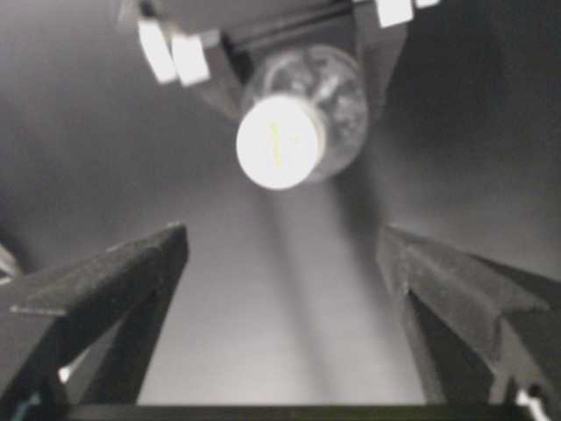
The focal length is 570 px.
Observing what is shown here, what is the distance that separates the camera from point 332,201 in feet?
1.389

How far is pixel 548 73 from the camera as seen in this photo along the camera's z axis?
14.74 inches

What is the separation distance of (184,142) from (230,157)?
0.122 feet

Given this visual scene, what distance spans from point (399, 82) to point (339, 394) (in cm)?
25.4

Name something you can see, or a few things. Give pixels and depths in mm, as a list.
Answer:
- cap [279, 143]: 213 mm

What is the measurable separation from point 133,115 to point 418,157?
21.3cm

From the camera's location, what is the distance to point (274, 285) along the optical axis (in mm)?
451

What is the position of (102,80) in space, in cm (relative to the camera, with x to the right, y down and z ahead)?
(-13.1, -10.3, 42.5)

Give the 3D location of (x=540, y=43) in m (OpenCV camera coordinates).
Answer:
(0.172, -0.114, 0.370)

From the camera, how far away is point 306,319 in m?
0.455

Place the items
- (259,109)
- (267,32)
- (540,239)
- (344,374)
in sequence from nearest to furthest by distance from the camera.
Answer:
(259,109) → (267,32) → (540,239) → (344,374)

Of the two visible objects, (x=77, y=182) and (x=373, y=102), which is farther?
(x=77, y=182)

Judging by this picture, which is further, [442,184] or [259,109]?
[442,184]

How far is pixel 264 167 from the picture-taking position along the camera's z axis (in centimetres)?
21.6

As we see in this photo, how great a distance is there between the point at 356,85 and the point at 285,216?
0.168 m

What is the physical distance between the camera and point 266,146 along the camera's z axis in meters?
0.214

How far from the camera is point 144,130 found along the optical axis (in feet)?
1.415

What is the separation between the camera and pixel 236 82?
30.8 centimetres
